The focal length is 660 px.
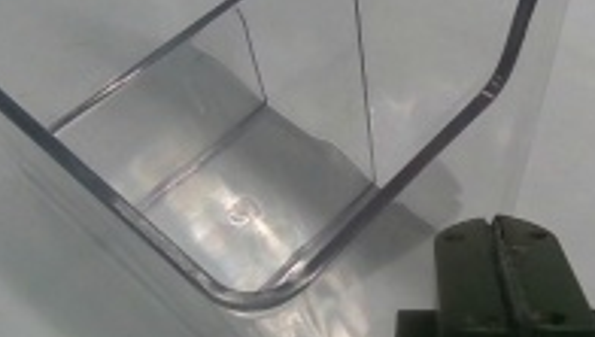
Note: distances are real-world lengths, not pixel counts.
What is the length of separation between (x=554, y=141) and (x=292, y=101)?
3.09 inches

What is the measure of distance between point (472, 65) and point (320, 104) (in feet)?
0.159

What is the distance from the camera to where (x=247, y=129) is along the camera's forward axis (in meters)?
0.203

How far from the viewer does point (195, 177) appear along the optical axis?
0.639ft

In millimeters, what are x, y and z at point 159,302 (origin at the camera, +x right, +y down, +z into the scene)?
(-33, 33, 169)

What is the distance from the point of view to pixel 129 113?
213 millimetres

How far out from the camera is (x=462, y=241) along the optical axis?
104 millimetres

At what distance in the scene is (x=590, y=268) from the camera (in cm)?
15.6

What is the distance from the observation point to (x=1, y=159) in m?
0.202

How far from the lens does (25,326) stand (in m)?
0.171

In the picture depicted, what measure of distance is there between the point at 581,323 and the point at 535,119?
4.66 inches

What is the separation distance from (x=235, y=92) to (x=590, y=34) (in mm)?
112

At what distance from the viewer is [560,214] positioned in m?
0.166

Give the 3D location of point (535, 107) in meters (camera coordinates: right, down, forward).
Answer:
(0.068, -0.018, 0.182)

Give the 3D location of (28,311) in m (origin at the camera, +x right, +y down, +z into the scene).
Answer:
(-0.064, 0.035, 0.174)

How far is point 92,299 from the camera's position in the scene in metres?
0.173
